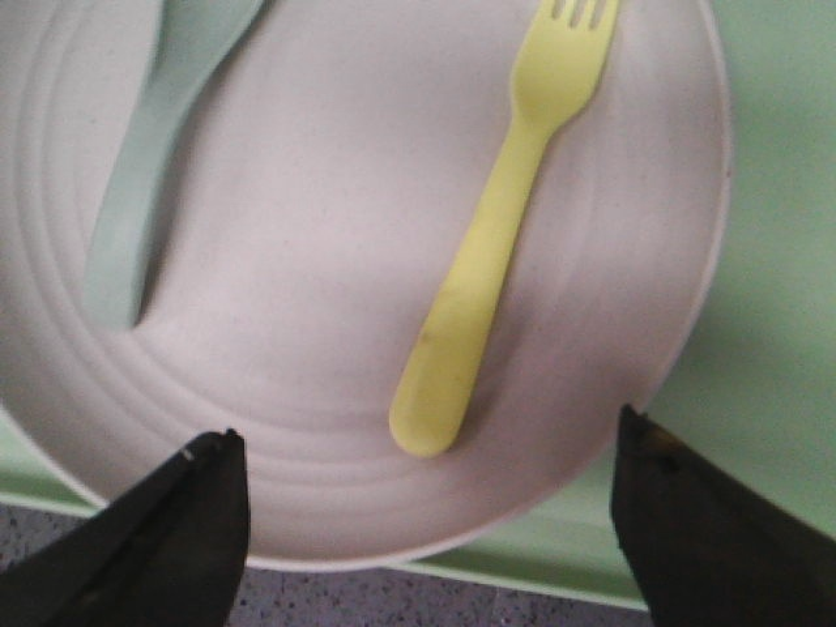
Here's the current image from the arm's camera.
Input: How much should the end effector move right or left, up or down, and forward or back to get to the fork at <558, 65>? (Unit: cm) Number only. Positive means left and up and forward.
Output: -4.0, +6.8, +11.1
Input: Please say whether the tray at <747, 395> lies to the right of the robot's hand.
Output: yes
Input: Work out how far the tray at <747, 395> is from the camera's viewpoint. (Unit: cm) Number only.
Output: 20.6
